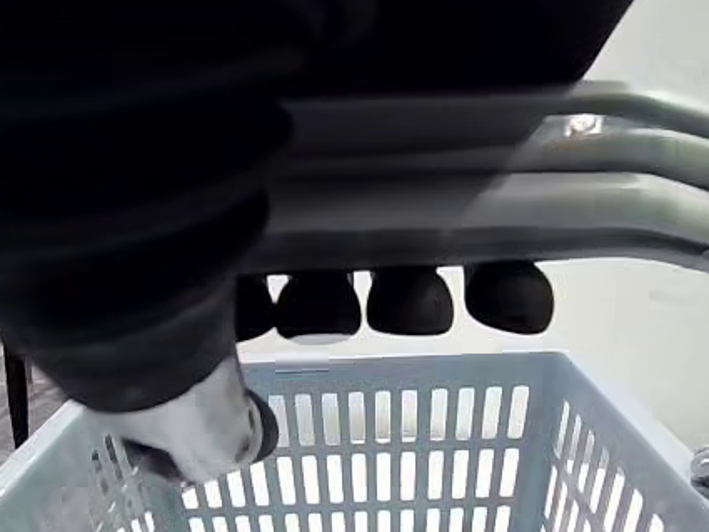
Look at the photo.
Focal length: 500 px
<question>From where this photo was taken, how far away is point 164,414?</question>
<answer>It's roughly 0.071 m from the lens.</answer>
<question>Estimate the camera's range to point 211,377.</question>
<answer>Estimated at 0.071 m.</answer>
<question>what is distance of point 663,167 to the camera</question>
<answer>Around 0.075 m.</answer>
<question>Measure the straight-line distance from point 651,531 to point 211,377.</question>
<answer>About 0.165 m apart.</answer>
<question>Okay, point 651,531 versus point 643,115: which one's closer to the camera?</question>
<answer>Point 643,115, I think.</answer>
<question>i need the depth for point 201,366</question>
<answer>The depth is 0.069 m.</answer>
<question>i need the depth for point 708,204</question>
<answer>Looks like 0.075 m.</answer>
